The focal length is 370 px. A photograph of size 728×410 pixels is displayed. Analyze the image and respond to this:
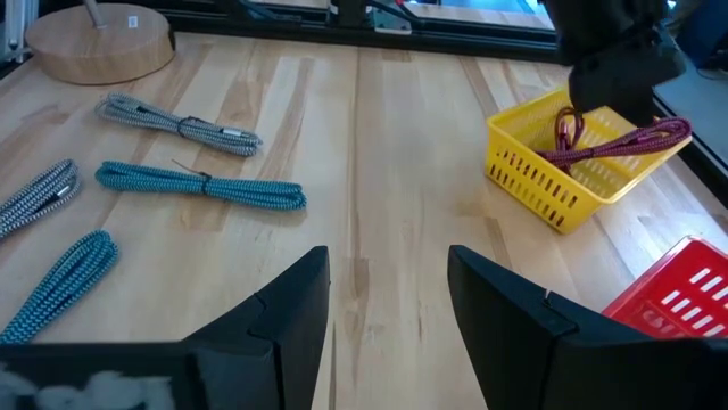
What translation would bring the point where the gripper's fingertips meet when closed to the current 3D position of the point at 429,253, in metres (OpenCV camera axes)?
(0.040, 0.019, 0.168)

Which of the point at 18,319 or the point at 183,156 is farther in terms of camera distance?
the point at 183,156

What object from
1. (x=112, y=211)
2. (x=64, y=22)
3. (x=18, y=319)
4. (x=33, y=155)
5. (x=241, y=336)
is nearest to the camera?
(x=241, y=336)

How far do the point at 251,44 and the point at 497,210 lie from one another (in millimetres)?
370

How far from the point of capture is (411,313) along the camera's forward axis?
243 millimetres

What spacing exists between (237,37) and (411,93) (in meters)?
0.249

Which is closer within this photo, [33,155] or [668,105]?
[33,155]

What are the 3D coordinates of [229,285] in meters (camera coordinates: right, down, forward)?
(-0.088, 0.054, 0.245)

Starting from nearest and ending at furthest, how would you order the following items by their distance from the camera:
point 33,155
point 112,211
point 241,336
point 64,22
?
point 241,336
point 112,211
point 33,155
point 64,22

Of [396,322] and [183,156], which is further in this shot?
[183,156]

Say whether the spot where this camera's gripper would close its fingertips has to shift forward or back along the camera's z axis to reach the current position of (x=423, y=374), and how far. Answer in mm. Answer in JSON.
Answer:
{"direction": "forward", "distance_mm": 108}

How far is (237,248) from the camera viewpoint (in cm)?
26.6

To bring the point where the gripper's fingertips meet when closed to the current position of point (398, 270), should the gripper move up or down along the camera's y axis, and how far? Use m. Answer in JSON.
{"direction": "down", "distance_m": 0.029}

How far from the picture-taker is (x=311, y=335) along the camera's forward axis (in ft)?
0.261

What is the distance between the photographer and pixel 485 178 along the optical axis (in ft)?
1.118

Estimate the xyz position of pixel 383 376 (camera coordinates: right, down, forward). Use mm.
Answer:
(13, 100, 214)

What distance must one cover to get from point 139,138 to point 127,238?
4.62 inches

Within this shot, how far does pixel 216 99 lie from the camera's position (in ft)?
1.272

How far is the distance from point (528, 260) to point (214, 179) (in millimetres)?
251

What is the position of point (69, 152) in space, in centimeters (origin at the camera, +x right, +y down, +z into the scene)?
(-25.3, -4.4, 31.7)

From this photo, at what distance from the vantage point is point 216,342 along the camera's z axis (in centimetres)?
5.6

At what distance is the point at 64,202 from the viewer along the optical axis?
27.9 centimetres

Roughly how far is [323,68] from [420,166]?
0.197 m

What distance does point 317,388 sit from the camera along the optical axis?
20.7 cm

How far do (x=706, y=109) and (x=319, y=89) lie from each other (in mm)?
2705

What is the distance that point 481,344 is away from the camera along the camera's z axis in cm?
9.0

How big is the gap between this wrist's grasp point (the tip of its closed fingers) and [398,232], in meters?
0.180
